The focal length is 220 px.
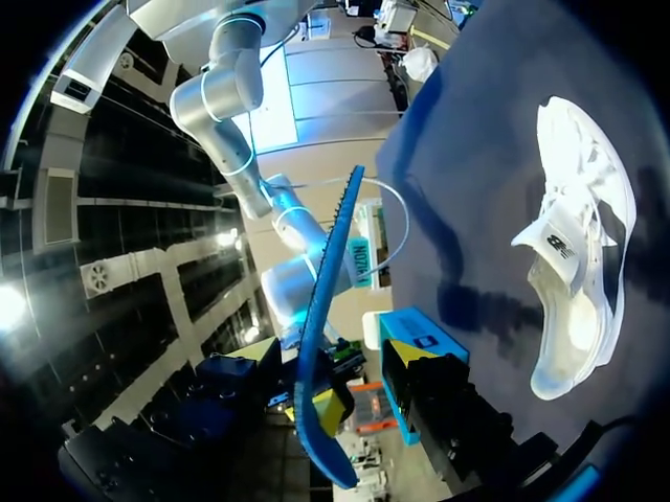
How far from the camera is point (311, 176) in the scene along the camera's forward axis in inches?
81.11

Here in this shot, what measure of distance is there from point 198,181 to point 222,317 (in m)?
4.306

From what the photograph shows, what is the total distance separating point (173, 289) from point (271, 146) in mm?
4732

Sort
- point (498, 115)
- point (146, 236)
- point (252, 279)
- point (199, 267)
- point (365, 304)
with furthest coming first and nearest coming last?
point (252, 279) → point (199, 267) → point (146, 236) → point (365, 304) → point (498, 115)

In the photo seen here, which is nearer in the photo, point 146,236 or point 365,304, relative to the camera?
point 365,304

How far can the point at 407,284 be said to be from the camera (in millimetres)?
805

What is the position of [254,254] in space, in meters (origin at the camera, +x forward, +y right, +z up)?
(2.367, -0.870, 0.020)

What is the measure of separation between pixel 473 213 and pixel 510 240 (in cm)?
10.8

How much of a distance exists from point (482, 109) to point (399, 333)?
0.577 metres

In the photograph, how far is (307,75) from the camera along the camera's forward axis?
5.924 feet

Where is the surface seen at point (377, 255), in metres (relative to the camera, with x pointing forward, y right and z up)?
(1.959, 0.398, 0.007)

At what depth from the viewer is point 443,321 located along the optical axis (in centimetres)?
53.3

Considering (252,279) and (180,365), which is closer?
(180,365)

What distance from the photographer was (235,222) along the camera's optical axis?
23.231 ft

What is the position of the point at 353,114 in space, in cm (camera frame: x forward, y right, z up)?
(190.4, 20.6, 143.8)

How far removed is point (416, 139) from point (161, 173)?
19.548 feet

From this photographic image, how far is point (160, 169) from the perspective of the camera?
12.984 ft

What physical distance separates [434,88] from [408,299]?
2.368 feet

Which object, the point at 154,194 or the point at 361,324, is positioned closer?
the point at 361,324

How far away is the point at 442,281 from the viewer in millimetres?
528

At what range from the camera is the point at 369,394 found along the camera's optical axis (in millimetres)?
2738

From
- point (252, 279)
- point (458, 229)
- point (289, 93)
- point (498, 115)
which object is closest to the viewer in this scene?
point (498, 115)

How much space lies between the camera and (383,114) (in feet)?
6.311
